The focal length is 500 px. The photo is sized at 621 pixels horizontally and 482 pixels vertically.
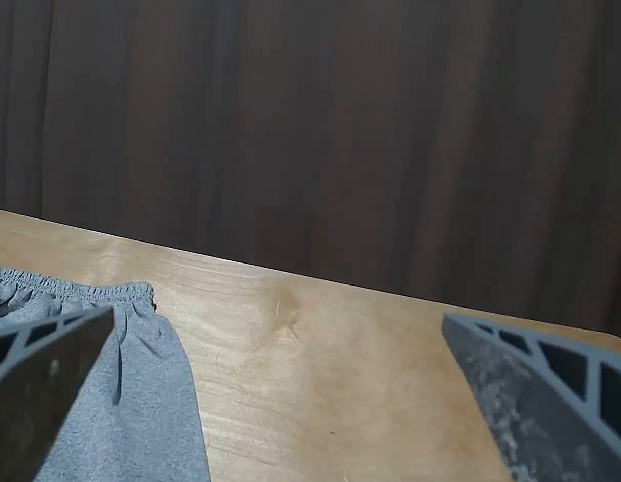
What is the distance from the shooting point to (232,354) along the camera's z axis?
37.5cm

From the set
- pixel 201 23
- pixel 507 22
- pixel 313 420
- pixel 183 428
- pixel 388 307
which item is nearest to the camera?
pixel 183 428

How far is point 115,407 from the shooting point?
0.953 feet

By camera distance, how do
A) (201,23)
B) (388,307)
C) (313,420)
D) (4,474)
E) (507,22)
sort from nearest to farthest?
(4,474), (313,420), (388,307), (507,22), (201,23)

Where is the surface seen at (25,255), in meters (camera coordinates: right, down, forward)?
(-0.276, 0.018, 0.460)

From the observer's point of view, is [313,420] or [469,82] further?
[469,82]

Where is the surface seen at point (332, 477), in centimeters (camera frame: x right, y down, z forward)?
(1.3, 13.2, 28.3)

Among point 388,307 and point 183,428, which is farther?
point 388,307

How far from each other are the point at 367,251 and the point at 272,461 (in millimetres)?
912

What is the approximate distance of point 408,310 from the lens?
19.38 inches

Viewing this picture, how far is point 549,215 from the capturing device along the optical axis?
1.066m

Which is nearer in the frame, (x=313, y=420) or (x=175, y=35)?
(x=313, y=420)

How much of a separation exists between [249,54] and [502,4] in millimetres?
549

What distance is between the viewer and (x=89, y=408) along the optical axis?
0.933 feet

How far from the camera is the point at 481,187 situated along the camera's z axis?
3.540 feet

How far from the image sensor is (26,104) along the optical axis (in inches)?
45.55

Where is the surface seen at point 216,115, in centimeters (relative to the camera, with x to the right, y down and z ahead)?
(-21.8, -28.8, 113.2)

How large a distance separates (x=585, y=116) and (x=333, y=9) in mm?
577

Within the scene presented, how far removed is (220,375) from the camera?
348mm

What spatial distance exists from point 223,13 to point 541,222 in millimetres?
840

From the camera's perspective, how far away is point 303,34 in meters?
1.049

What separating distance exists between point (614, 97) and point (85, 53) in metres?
1.191

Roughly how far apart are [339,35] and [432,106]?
253mm
